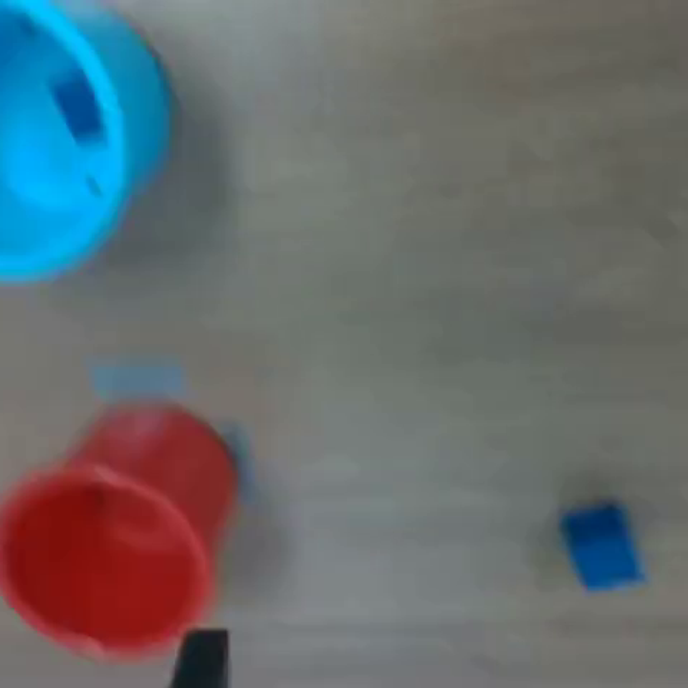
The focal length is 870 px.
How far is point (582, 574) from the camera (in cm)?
37.3
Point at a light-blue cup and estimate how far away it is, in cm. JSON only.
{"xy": [6, 122], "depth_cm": 34.7}
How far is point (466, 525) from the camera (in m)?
0.400
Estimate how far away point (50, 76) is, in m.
0.340
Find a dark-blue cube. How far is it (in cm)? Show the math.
Location: (595, 531)
Edges: (589, 506), (612, 587)
Size in the image = √((612 - 589)² + (587 - 506)²) = 84 px
Actual size ≈ 3.5 cm
Distance from the camera = focal length × actual size / size in the image = 870 × 3.5 / 84 = 36.2 cm
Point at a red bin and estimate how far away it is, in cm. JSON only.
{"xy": [105, 541], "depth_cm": 41.9}
